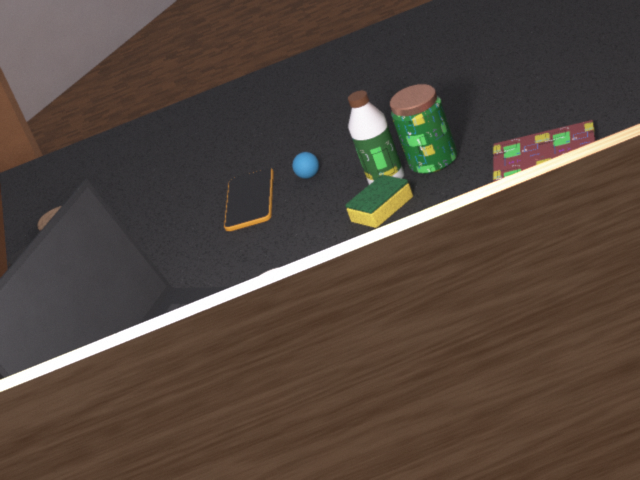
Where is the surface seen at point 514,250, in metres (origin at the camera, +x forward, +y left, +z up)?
(1.741, -0.200, -0.011)

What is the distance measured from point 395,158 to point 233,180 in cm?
31.5

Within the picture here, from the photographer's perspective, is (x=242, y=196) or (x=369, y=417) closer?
(x=369, y=417)

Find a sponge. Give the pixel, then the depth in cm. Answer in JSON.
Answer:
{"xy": [379, 200], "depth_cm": 253.9}

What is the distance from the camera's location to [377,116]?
258.5cm

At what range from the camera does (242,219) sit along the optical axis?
267.7 centimetres

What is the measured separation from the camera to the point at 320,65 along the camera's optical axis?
10.097 ft

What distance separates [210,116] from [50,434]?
54.61 inches

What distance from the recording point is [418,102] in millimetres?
2565

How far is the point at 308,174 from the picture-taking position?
2.716 metres

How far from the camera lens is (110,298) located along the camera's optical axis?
2.461 meters

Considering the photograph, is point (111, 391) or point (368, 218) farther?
point (368, 218)

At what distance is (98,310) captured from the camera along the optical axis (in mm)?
2437

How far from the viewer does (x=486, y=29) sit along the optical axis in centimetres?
298.0

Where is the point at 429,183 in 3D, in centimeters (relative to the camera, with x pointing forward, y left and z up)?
(259.8, -16.8, 8.7)

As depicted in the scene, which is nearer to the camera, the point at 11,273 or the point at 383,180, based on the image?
the point at 11,273

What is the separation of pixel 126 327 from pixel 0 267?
200.6cm

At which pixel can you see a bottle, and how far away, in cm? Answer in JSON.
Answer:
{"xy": [372, 139], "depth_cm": 258.7}

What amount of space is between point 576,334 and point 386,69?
1.247 m
